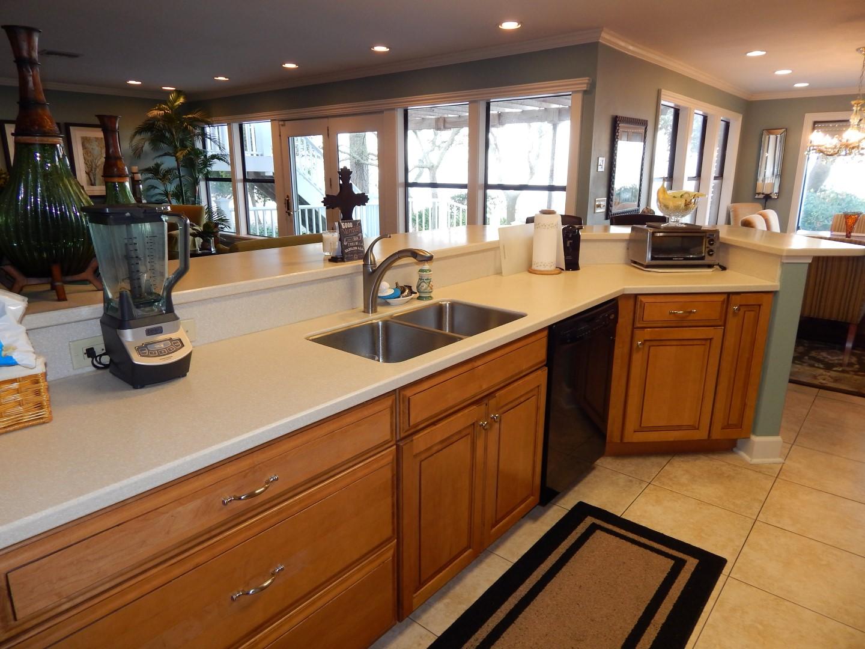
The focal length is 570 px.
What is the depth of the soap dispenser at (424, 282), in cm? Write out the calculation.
Opposite edges: (424, 264), (424, 300)
Actual size: about 15.1 cm
Size in the image = 300 - 264 = 36 px
Depth = focal length * actual size / size in the image = 570 * 15.1 / 36 = 239.1 cm
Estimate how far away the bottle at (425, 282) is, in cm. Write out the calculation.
Opposite edges: (424, 263), (424, 300)
Actual size: about 15.3 cm
Size in the image = 300 - 263 = 37 px
Depth = focal length * actual size / size in the image = 570 * 15.3 / 37 = 235.7 cm
